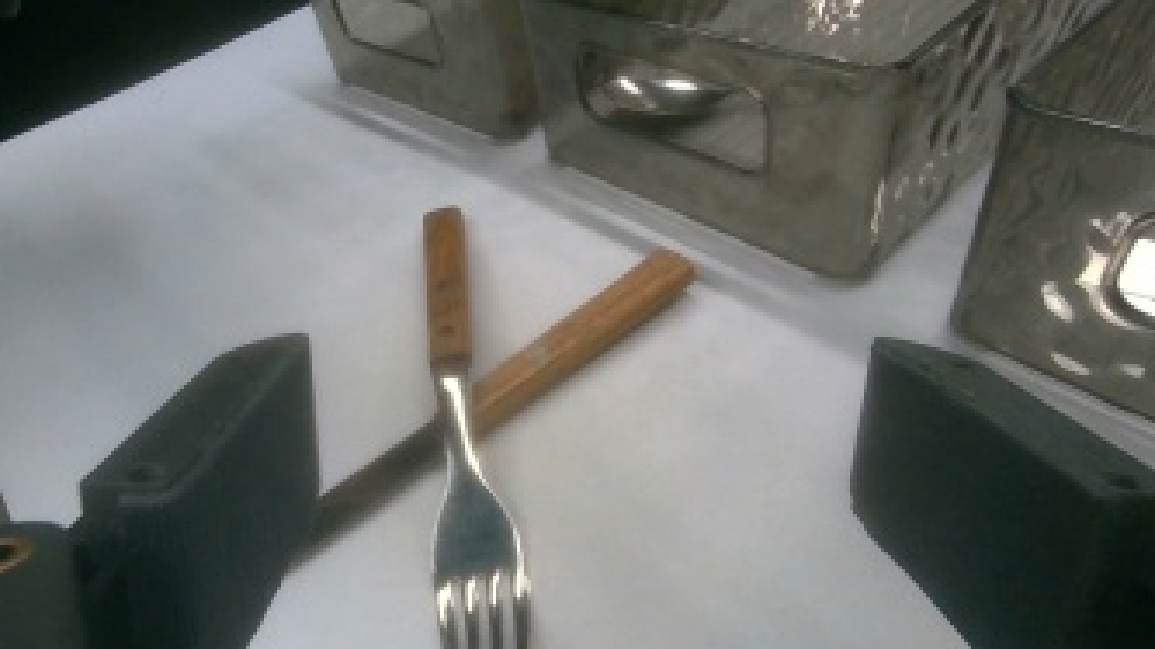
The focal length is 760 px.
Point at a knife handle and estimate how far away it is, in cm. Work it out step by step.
Location: (643, 293)
Opposite edges: (477, 411), (685, 260)
Size in pixels = sqrt((685 - 477)**2 + (411 - 260)**2) = 257 px
Actual size ~ 8.6 cm
Distance from the camera = focal length * actual size / size in pixels = 760 * 8.6 / 257 = 25.4 cm
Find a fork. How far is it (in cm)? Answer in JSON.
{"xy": [476, 567], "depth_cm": 19.6}
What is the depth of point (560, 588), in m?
0.191
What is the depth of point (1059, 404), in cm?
20.2
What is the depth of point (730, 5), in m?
0.384
